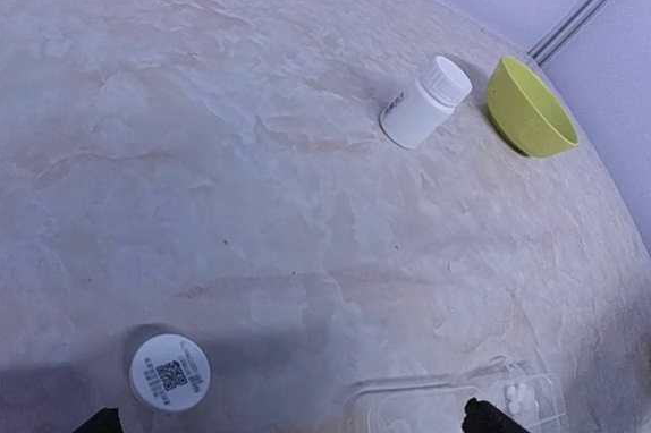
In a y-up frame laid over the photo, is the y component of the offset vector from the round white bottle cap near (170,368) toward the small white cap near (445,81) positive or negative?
Positive.
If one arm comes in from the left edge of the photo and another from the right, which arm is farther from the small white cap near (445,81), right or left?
Left.
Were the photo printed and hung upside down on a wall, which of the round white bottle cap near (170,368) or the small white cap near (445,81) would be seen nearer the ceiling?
The round white bottle cap.
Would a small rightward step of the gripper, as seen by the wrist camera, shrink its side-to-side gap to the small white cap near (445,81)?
Yes.
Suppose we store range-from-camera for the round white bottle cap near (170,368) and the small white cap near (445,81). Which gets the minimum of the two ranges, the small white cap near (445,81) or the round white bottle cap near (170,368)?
The round white bottle cap.
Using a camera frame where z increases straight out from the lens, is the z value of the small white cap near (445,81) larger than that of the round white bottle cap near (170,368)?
Yes.
